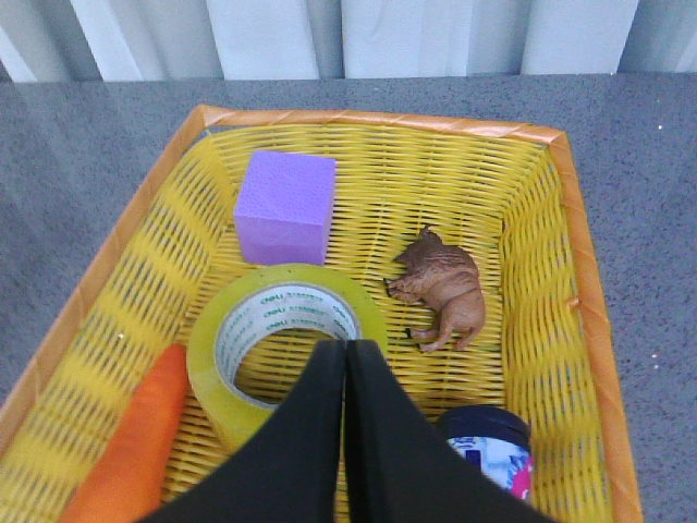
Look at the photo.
Give me the range from the camera to the surface at column 468, row 232. I need it in millimetres.
=> 408 millimeters
In this picture, how far from the camera is the surface at column 445, row 484 (millimetres)?
=> 61 millimeters
The surface at column 115, row 495 — depth (millimetres)?
=> 257 millimeters
The surface at column 296, row 240 is how far from the camera (millimetres)?
=> 361 millimeters
Give an estimate of the distance between the surface at column 445, row 484 and the surface at column 632, row 302. I need it in millimetres.
=> 364 millimeters
Could you estimate how far the surface at column 632, row 302 is from the camera (millimetres)?
=> 374 millimeters
distance the surface at column 115, row 495 and the surface at column 351, row 56
I need it in millimetres.
=> 439 millimeters
